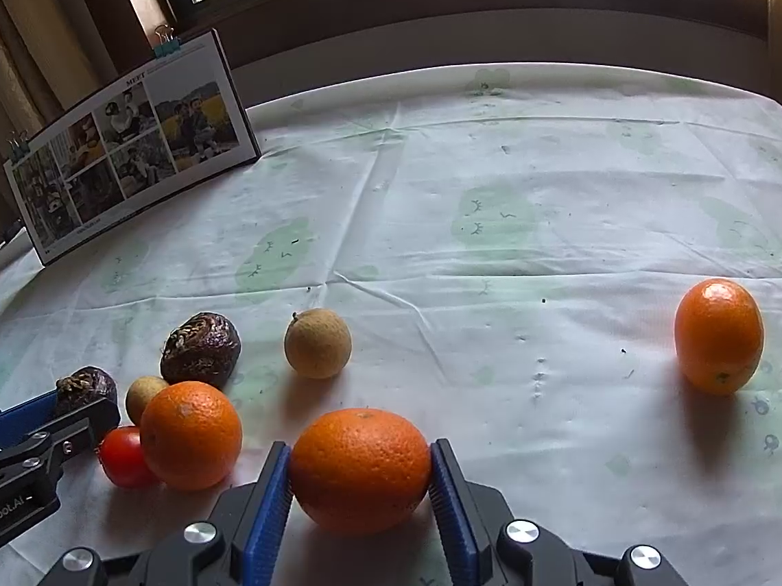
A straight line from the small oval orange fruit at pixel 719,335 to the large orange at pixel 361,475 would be 0.12 meters long.
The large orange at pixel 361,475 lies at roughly 0.10 meters from the camera.
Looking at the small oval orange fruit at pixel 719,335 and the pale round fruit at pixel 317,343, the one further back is the pale round fruit.
